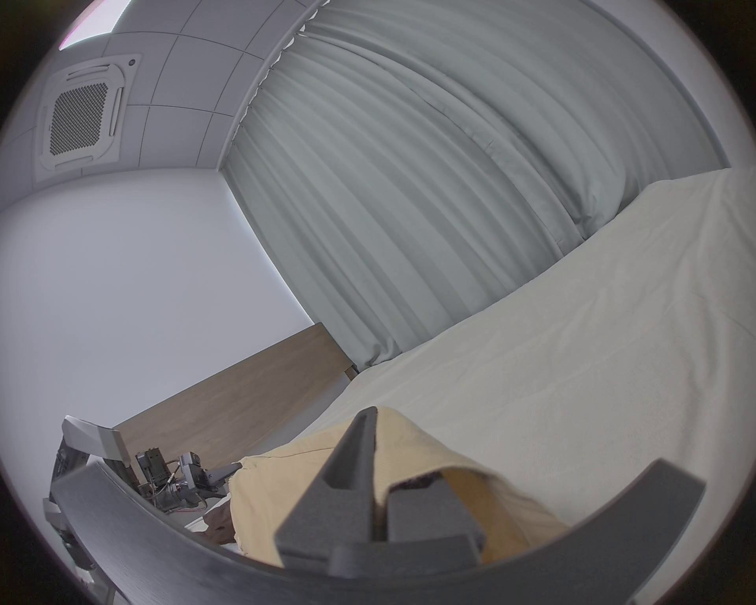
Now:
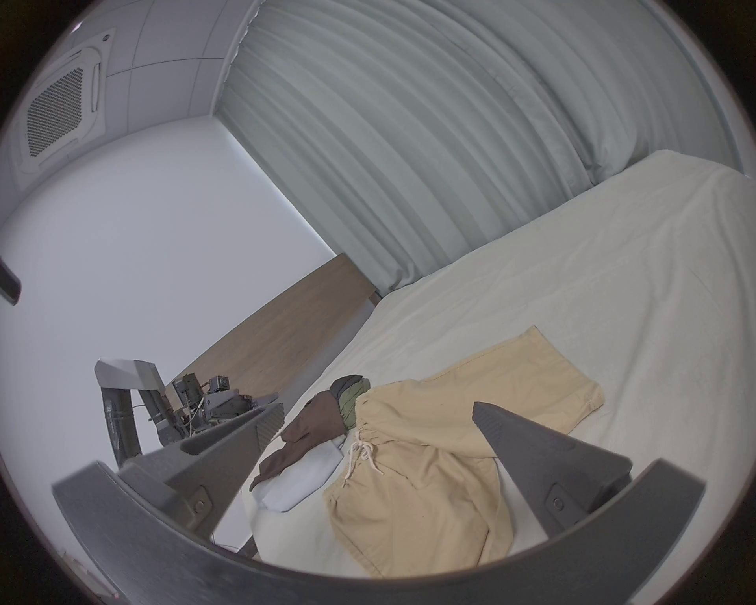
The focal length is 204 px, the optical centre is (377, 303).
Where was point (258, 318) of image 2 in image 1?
[214, 382]
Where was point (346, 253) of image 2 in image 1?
[323, 323]
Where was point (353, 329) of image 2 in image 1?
[321, 407]
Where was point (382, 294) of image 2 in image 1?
[358, 369]
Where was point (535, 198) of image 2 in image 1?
[521, 262]
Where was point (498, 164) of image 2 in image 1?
[478, 229]
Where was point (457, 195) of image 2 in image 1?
[435, 264]
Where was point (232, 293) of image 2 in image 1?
[195, 350]
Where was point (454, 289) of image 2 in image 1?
[426, 373]
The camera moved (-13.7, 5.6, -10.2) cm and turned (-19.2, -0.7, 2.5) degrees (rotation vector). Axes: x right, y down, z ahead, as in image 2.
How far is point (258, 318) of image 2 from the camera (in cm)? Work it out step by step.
Match in image 1: (214, 382)
Lens distortion: too large to triangulate
Depth by eye ~ 100.1 cm
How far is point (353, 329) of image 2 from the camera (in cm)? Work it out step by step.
Match in image 1: (321, 407)
Lens distortion: too large to triangulate
Depth by eye ~ 134.8 cm
